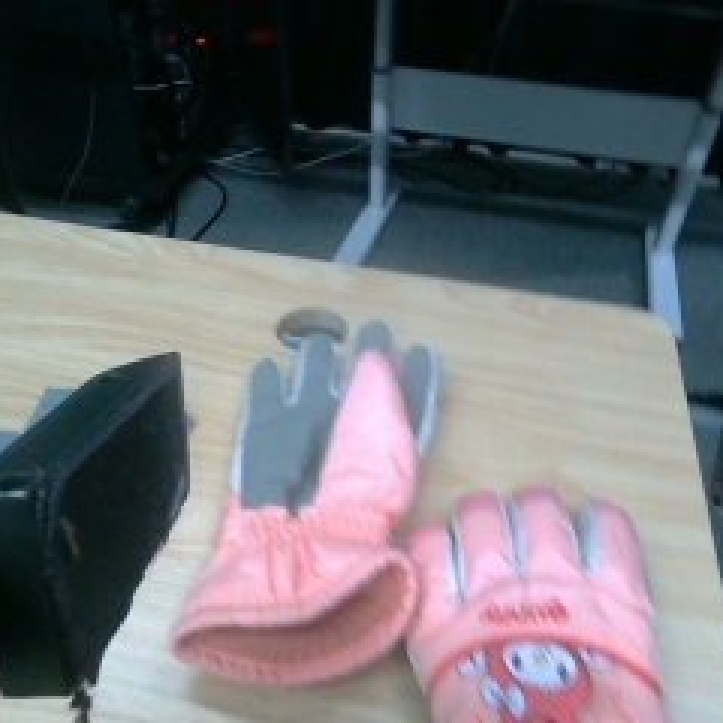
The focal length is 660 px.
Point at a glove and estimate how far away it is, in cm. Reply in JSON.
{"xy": [528, 637], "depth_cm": 24.9}
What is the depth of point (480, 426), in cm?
39.3
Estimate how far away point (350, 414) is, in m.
0.33
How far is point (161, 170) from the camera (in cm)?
173.5
